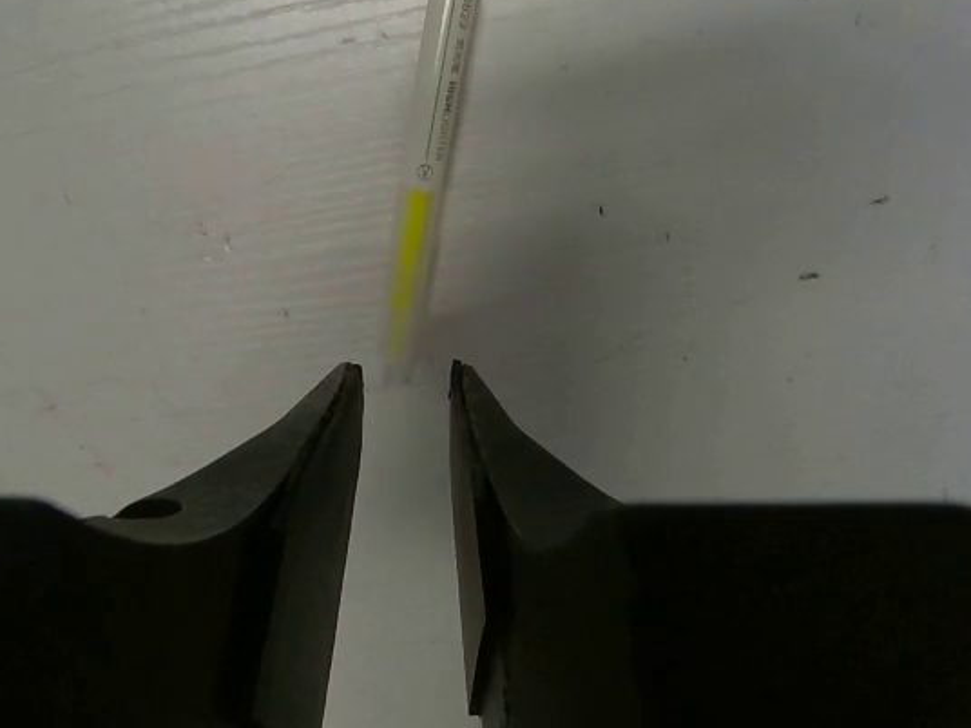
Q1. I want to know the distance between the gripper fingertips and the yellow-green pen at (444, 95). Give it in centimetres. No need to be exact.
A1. The fingertips are 6 cm from the yellow-green pen at (444, 95).

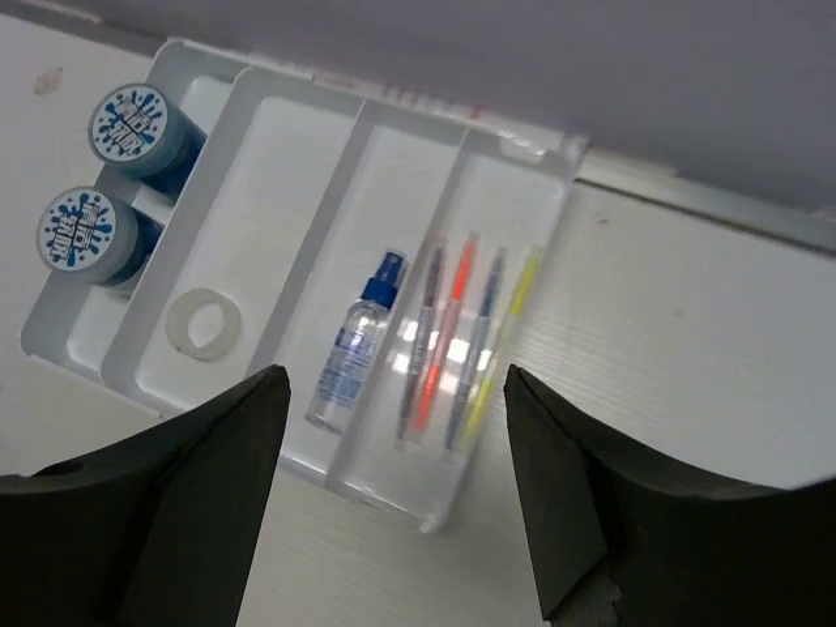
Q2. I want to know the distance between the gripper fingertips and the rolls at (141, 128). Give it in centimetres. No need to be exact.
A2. The fingertips are 31 cm from the rolls at (141, 128).

